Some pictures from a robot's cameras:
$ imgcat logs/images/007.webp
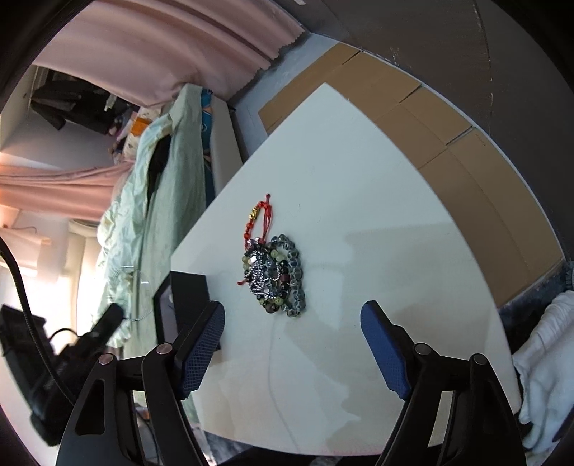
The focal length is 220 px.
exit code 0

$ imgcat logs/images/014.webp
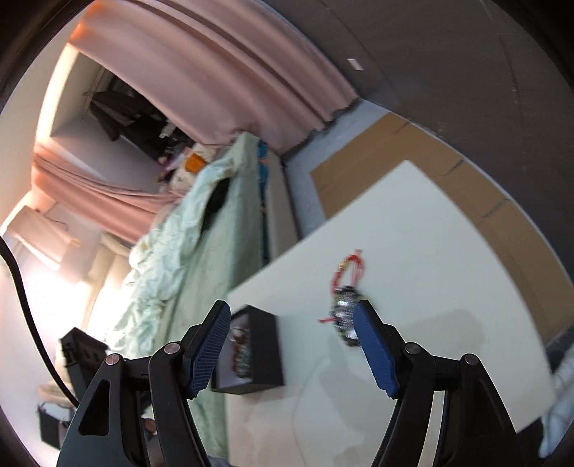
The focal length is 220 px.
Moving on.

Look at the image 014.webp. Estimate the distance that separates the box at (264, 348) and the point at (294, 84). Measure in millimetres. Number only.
1517
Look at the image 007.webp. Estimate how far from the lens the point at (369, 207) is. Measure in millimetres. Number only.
158
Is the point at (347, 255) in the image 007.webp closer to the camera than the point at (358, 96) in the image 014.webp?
yes
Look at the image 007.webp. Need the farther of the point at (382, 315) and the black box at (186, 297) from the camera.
black box at (186, 297)
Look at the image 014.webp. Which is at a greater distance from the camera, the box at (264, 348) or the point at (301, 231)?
point at (301, 231)
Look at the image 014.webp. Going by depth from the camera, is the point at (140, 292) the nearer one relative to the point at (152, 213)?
yes
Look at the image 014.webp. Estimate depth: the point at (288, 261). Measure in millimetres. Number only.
371
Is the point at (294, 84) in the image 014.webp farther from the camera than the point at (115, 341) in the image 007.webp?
yes
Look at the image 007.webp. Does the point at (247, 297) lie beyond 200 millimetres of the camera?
yes
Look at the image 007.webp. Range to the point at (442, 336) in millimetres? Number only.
105
